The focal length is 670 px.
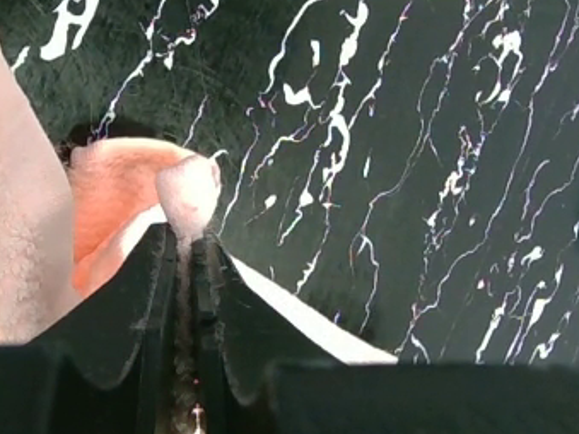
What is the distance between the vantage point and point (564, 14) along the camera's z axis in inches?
15.77

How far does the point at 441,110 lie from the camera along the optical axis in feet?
1.171

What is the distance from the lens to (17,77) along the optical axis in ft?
0.689

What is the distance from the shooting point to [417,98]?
342 mm

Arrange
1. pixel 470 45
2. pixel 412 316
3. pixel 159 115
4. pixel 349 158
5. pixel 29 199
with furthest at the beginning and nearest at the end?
pixel 412 316
pixel 470 45
pixel 349 158
pixel 159 115
pixel 29 199

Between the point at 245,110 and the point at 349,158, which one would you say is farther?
the point at 349,158

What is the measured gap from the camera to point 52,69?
216 mm

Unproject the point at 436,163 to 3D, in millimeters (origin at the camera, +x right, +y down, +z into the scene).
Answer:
(77, -29, 368)

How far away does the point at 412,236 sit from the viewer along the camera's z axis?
0.375 metres

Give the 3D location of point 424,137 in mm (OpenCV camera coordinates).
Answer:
(69, -42, 355)

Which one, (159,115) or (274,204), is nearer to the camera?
(159,115)

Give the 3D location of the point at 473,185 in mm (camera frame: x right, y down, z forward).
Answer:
(103, -19, 396)

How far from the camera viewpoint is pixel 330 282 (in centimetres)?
34.3

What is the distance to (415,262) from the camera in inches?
15.13

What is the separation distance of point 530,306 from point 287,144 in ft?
0.866

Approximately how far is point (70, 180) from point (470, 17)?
0.740 feet

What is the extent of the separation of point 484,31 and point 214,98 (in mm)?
170

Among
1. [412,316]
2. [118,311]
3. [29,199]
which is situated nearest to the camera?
[118,311]

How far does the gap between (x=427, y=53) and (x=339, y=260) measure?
0.112 meters

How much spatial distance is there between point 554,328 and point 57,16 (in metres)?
0.429

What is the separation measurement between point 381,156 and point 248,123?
0.086 m

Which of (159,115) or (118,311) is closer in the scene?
(118,311)

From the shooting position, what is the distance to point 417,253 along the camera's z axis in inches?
15.08
